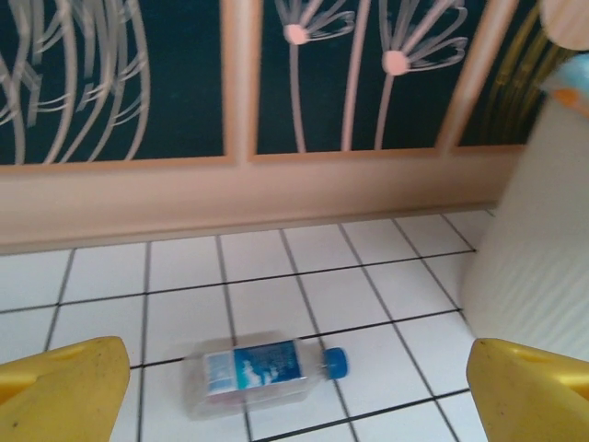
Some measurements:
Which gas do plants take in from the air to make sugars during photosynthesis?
carbon dioxide
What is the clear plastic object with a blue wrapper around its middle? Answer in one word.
bottle
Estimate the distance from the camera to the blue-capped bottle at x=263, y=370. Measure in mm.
Close to 339 millimeters.
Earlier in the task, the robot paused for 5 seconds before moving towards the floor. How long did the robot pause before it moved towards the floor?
5 seconds
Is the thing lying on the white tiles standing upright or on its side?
on its side
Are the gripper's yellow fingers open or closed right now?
open
